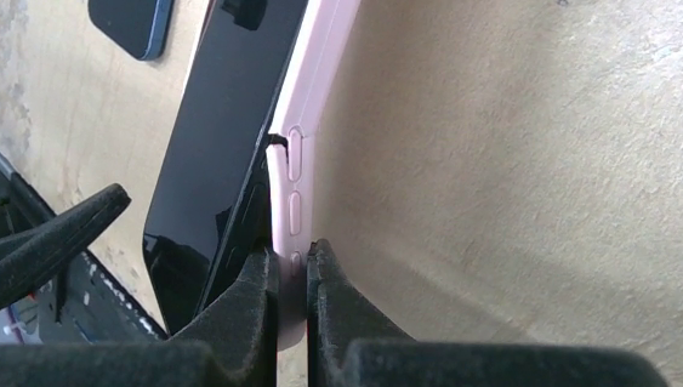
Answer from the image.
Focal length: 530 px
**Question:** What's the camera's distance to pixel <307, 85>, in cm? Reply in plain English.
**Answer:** Pixel <307, 85> appears at a camera distance of 11.3 cm.

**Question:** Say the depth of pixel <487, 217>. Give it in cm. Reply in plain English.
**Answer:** The camera is separated from pixel <487, 217> by 16.7 cm.

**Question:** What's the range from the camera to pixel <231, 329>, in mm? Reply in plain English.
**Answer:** The z-distance from the camera to pixel <231, 329> is 83 mm.

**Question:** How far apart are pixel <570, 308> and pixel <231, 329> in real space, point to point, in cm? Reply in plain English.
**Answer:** distance from pixel <570, 308> to pixel <231, 329> is roughly 11.0 cm

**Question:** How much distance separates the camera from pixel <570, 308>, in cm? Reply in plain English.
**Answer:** Relative to the camera, pixel <570, 308> sits at a depth of 15.5 cm.

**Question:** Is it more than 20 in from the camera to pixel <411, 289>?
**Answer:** nope

